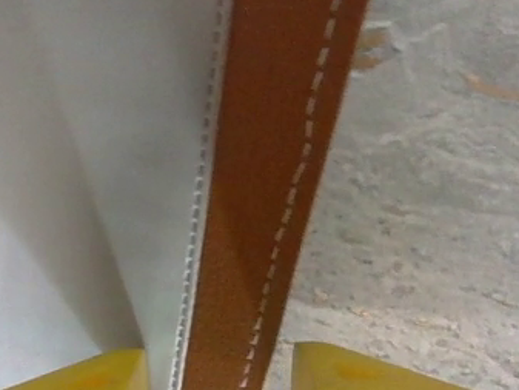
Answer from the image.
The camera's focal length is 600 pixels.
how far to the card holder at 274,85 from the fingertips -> approximately 4.9 centimeters
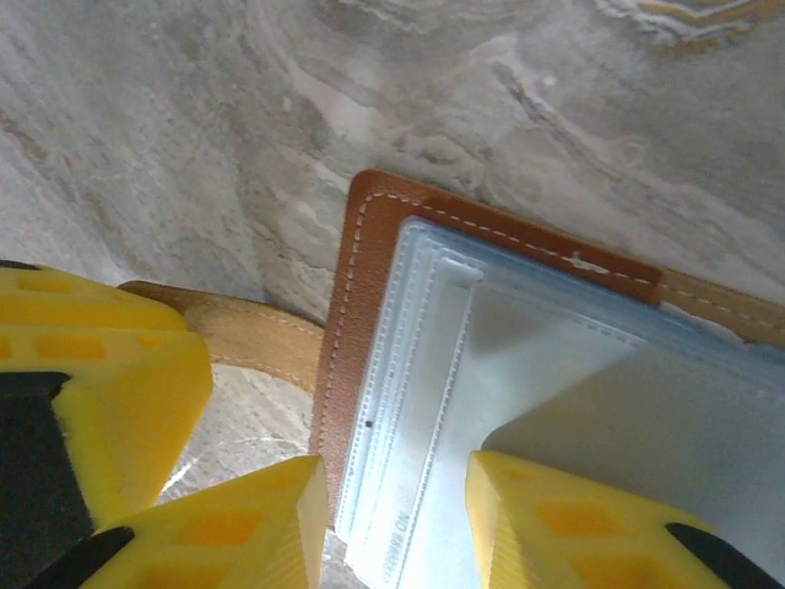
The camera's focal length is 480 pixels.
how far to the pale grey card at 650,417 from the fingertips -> approximately 4.6 centimeters
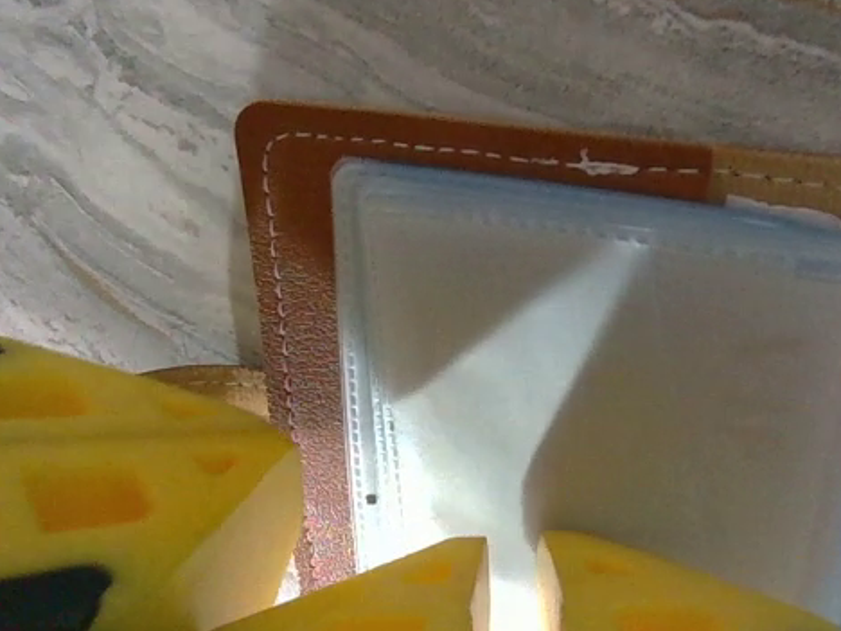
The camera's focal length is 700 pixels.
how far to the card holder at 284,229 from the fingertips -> approximately 5.4 centimeters
